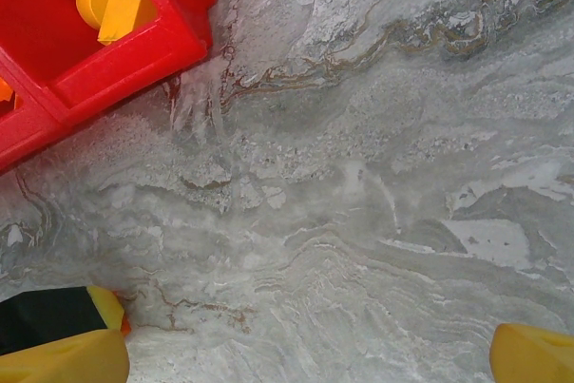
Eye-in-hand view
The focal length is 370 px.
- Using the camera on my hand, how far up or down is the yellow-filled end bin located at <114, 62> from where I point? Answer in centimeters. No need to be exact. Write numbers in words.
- six centimetres up
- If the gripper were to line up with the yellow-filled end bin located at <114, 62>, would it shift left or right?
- left
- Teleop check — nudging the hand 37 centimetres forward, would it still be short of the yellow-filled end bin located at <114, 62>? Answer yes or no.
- no
